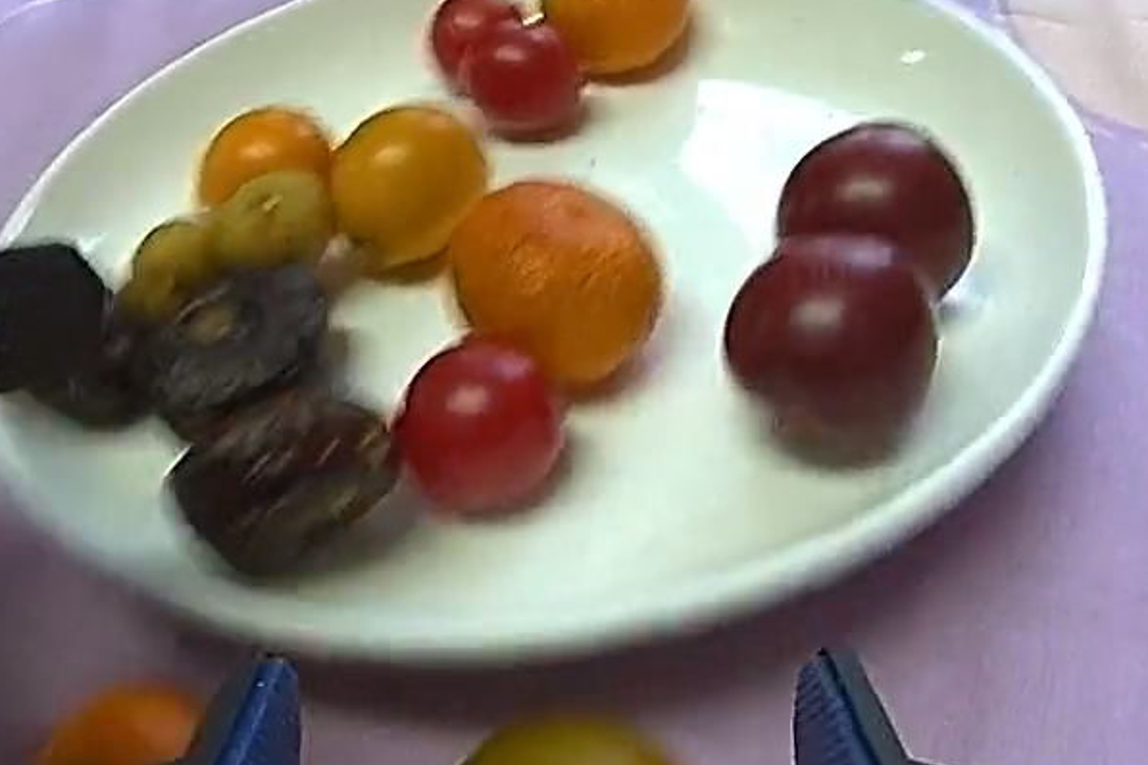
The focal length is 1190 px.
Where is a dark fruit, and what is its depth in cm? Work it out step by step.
Position in the image: (293, 464)
Edge pixels: (200, 535), (372, 412)
Apparent size = √((372 − 200)² + (535 − 412)²) = 211 px
Real size ≈ 3.6 cm
Depth = focal length × real size / apparent size = 1190 × 3.6 / 211 = 20.3 cm
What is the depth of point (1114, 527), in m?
0.208
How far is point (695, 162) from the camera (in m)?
0.301
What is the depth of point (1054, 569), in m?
0.204
